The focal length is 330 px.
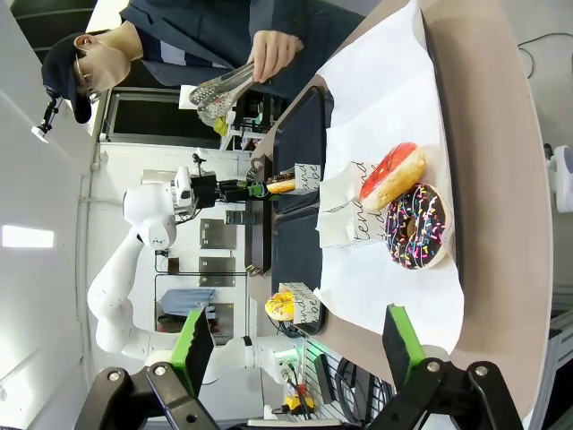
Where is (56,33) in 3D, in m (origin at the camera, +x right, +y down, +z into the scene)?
(-2.362, -2.012, 2.401)

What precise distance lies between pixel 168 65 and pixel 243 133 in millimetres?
2873

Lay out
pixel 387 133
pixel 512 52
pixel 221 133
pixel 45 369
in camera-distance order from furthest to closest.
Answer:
1. pixel 221 133
2. pixel 45 369
3. pixel 387 133
4. pixel 512 52

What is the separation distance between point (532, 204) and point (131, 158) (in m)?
4.229

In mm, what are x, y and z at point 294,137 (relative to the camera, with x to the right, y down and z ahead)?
(28, -198, 718)

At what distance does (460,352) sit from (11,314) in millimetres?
3089

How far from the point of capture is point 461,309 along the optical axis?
24.6cm

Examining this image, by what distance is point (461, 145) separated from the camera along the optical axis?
0.295 meters

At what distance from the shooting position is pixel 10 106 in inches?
74.20

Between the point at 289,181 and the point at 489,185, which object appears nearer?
the point at 489,185

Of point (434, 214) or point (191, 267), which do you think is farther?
point (191, 267)

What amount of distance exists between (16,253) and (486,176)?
3.150m

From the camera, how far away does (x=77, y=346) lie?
3.214 meters

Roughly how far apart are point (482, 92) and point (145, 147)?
415.2 centimetres

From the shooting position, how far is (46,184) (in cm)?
264.7

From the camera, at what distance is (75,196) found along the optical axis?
3.325m

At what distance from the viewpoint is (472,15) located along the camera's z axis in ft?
0.836

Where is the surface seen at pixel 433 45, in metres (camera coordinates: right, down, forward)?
(0.181, -0.214, 0.319)

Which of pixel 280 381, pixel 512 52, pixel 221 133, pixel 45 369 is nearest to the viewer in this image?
pixel 512 52

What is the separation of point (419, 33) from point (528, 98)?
132mm

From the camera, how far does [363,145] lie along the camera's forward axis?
43.9 cm

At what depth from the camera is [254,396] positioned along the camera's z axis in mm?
3834

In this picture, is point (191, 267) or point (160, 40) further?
point (191, 267)
